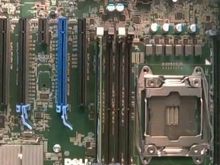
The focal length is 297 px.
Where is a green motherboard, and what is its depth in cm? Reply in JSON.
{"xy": [40, 2], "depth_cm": 31.7}
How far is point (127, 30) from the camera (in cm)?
29.8
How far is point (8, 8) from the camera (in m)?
0.32
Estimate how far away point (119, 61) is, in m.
0.31
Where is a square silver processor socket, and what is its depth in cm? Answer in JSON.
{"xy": [173, 115], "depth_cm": 31.1}
